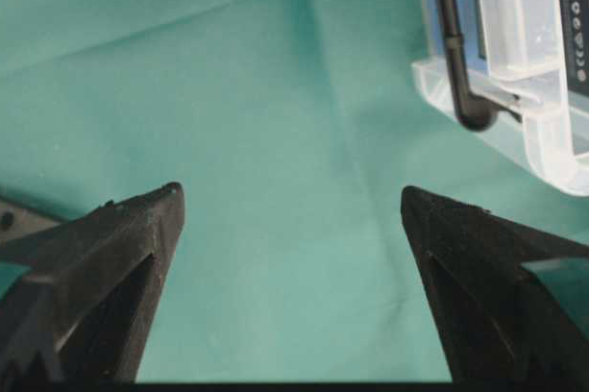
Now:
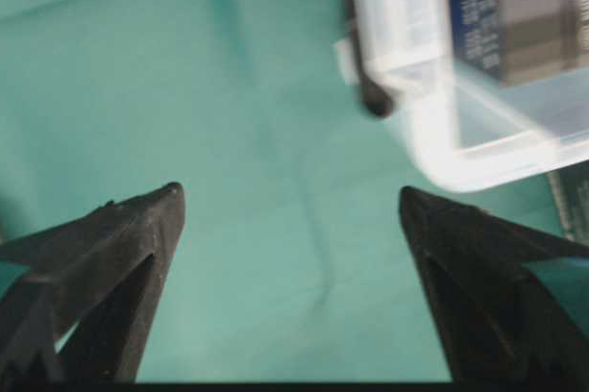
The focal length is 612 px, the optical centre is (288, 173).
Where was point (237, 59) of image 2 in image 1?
[318, 82]
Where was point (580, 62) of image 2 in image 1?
out of view
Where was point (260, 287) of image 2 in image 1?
[336, 304]
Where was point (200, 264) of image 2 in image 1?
[278, 283]
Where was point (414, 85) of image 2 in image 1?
[533, 97]
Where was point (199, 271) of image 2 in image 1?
[277, 289]
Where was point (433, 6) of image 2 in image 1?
[554, 22]
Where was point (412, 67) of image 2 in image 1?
[532, 79]
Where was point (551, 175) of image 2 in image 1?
out of view
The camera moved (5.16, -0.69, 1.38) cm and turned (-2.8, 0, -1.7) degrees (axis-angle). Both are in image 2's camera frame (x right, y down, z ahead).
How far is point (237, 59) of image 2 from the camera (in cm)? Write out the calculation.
Match in image 1: (318, 82)
Lens distortion: small
Without the rotation = (318, 82) rotated by (2.8, 0, 1.7) degrees = (321, 52)
Shift in x = 321 - 237 = 84 px
Pixels from centre = 321 - 288 = 33 px
Depth = (focal length * move right - pixels from centre * move ahead) / shift = (612 * 5.16 - 33 * 1.38) / 84 = (3157.92 - 45.54) / 84 = 3112.38 / 84 = 37.1 cm
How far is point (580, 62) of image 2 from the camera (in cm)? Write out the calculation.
Match in image 1: out of view, so can't triangulate
Depth: about 28.5 cm
